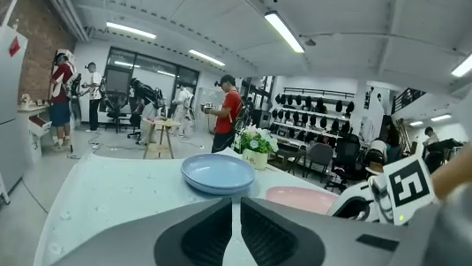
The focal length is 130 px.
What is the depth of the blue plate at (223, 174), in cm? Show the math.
Physical size ≈ 24.5 cm
Opposite edges: (183, 174), (254, 174)
Size in pixels = 254 − 183 = 71 px
Depth = focal length × physical size / size in pixels = 130 × 24.5 / 71 = 44.9 cm
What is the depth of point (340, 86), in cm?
697.6
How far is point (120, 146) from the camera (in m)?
2.245
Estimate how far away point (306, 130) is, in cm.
310.4
